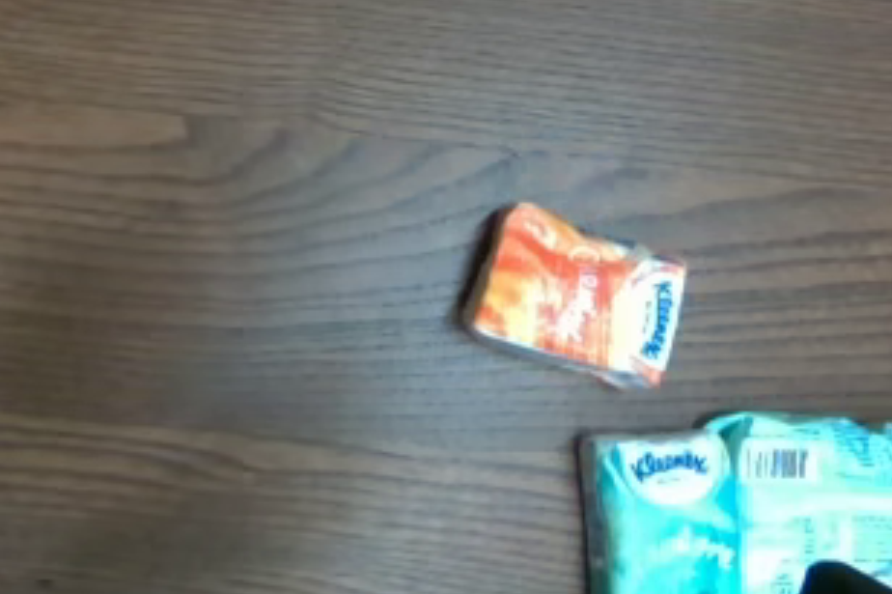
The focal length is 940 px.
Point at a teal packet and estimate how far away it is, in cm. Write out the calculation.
Position in the image: (655, 479)
Edge pixels: (589, 544), (737, 533)
Size in the image = sqrt((737 - 589)**2 + (544 - 533)**2) = 148 px
Actual size ~ 5.3 cm
Distance from the camera = focal length * actual size / size in the image = 940 * 5.3 / 148 = 33.7 cm
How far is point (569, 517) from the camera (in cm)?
37.2
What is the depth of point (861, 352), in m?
0.384
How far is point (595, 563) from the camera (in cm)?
36.1
